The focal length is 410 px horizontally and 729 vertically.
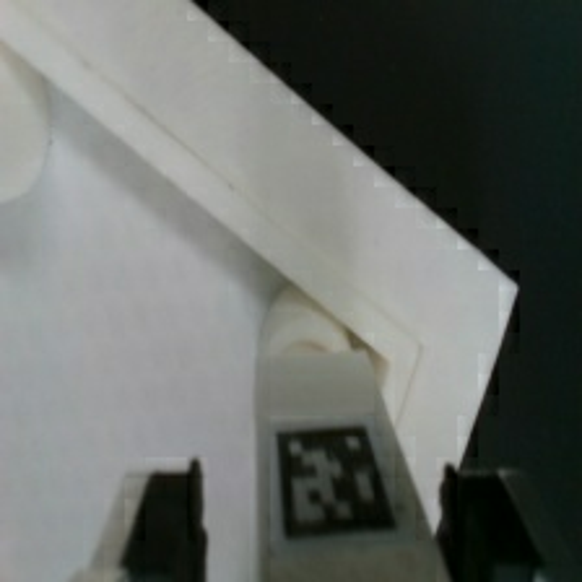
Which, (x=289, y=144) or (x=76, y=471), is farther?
(x=76, y=471)

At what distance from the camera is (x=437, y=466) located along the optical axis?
125mm

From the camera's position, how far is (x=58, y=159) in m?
0.141

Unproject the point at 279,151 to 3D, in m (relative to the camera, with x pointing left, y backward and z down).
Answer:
(0.004, -0.113, -0.021)

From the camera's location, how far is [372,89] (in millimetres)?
137

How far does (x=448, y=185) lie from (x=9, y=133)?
14.1 centimetres

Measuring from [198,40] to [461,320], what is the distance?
8.5cm

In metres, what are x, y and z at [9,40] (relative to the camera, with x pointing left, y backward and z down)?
(0.077, -0.110, -0.037)

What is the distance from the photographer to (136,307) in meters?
0.148

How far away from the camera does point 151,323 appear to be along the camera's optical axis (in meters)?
0.148

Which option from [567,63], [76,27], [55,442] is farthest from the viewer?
[55,442]

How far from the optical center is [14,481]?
0.159 meters

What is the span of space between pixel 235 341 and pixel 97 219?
53 mm

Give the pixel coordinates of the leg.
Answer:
[328, 463]

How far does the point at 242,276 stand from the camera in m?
0.145

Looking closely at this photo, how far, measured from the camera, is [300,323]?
0.405 ft

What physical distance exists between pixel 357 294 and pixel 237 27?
0.209 feet

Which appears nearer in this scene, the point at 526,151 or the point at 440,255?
the point at 440,255
